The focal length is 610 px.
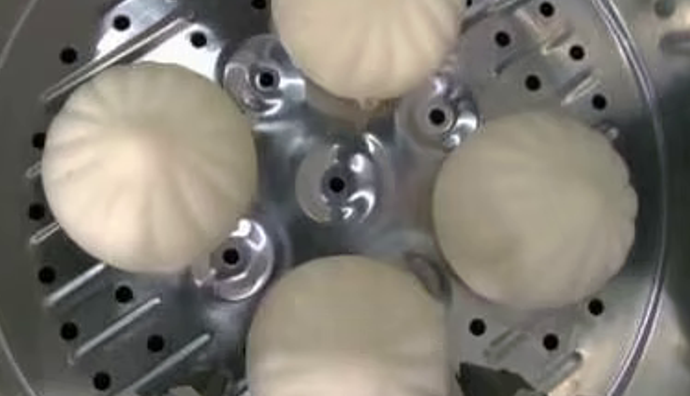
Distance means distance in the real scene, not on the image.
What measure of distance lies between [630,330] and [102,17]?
0.818ft

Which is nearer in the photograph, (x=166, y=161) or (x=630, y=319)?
(x=166, y=161)

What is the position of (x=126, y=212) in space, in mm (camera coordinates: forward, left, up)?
(192, 71, -5)

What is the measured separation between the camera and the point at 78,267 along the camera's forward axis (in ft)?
0.75

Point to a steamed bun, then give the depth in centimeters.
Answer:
(148,170), 18.9 centimeters

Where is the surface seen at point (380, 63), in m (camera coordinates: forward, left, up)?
(0.225, -0.013, 0.049)

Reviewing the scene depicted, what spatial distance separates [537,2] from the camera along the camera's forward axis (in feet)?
0.87

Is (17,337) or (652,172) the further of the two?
(652,172)

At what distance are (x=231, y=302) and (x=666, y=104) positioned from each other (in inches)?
7.41

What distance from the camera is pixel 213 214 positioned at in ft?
0.67

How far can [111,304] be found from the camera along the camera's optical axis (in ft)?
0.75

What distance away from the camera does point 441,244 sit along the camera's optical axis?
0.778 feet

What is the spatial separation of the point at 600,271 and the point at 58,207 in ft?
0.62

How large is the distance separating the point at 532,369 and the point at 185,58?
0.619 ft

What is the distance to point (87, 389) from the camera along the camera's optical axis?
22.2 centimetres

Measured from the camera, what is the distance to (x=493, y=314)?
0.24 m

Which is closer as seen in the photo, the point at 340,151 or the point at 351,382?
the point at 351,382

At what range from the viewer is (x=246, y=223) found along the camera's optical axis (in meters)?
0.24
